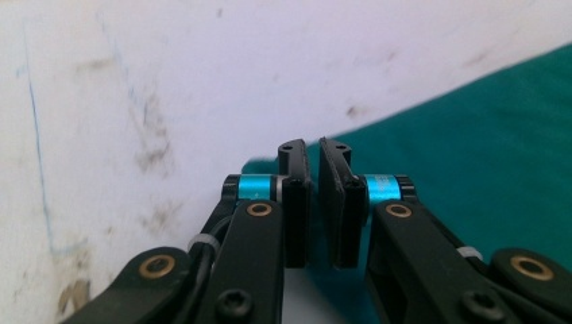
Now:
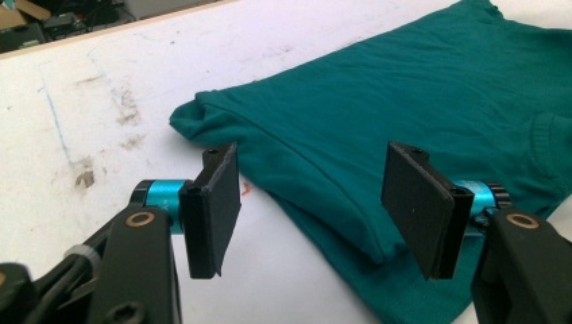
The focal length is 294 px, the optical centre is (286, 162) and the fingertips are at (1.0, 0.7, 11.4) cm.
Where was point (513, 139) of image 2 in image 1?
out of view
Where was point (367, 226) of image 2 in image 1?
out of view
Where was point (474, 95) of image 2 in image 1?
out of view
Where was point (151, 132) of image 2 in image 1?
[192, 199]
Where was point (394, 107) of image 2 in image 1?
out of view
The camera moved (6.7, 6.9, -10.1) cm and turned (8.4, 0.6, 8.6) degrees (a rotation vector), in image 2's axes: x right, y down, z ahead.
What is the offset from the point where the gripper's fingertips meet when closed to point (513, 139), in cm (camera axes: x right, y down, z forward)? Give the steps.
Match in image 1: out of view, so can't triangulate
Depth ≈ 18.9 cm
Right of the camera ≈ 14.8 cm
Down from the camera ≈ -1.5 cm
From the fingertips = (right, down, depth) − fingertips = (14.8, -1.5, 18.9) − (1.0, 0.7, 11.4) = (13.8, -2.2, 7.5) cm
Between the fingers? no
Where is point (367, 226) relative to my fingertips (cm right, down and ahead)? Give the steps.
Match in image 1: out of view, so can't triangulate
Depth ≈ 14.8 cm
Right of the camera = (x − centre x) × depth / focal length = (367 − 286) × 14.8 / 294 = 4.1 cm
Down from the camera = (y − centre y) × depth / focal length = (226 − 162) × 14.8 / 294 = 3.2 cm
From the fingertips = (right, down, depth) − fingertips = (4.1, 3.2, 14.8) − (1.0, 0.7, 11.4) = (3.1, 2.5, 3.4) cm
Between the fingers? no
